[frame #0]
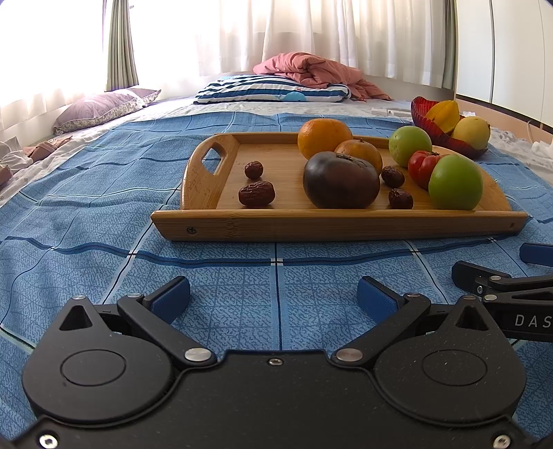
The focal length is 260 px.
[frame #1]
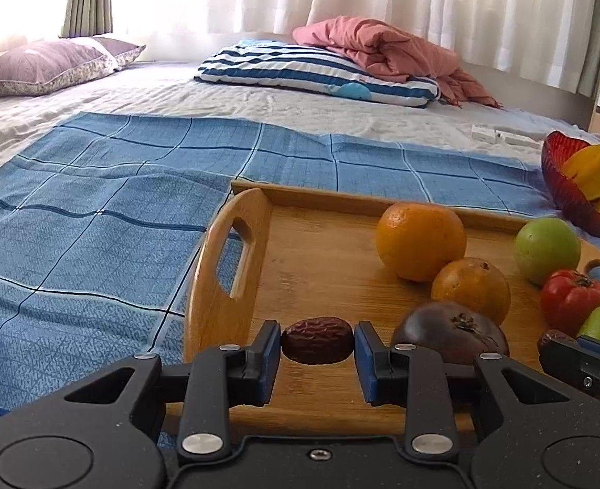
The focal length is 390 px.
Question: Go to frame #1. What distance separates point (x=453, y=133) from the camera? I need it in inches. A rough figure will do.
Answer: 33 in

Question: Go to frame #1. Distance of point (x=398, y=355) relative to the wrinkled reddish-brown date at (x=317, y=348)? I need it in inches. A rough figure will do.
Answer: 2 in

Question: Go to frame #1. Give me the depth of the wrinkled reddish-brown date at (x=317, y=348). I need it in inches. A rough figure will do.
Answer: 5 in

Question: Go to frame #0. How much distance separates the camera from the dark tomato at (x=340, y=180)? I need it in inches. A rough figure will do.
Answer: 8 in

